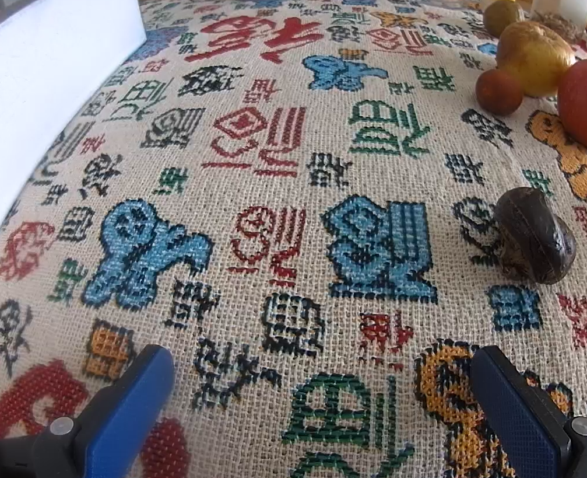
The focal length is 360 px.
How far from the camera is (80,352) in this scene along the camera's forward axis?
4.63 inches

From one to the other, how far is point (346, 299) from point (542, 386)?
80 millimetres

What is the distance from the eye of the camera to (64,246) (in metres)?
0.152

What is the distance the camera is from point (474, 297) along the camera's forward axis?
122 millimetres

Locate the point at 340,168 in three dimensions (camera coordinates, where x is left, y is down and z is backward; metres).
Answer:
(-0.022, -0.033, -0.169)

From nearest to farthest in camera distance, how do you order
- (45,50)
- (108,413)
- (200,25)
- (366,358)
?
(108,413)
(366,358)
(45,50)
(200,25)

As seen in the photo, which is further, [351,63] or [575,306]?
[351,63]

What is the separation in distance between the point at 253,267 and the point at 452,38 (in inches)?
11.78

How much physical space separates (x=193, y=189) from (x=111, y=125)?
10.6 cm

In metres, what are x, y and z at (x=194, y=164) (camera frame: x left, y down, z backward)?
(0.051, -0.038, -0.178)

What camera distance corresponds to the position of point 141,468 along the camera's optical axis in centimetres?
9.2

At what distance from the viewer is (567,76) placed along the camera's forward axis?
0.164m

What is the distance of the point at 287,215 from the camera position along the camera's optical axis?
0.502 feet

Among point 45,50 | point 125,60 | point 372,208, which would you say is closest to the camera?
point 372,208

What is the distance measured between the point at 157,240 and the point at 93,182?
69 mm

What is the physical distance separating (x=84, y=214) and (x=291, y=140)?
0.116m

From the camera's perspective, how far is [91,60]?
0.775 ft

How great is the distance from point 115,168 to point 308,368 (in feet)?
0.498

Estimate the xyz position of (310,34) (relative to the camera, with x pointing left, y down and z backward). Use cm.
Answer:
(-1.3, -18.3, -28.5)

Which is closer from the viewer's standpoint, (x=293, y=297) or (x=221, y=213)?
(x=293, y=297)

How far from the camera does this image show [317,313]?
0.406 feet

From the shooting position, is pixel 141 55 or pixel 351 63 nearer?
pixel 351 63

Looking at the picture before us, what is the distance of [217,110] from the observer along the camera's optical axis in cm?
20.9
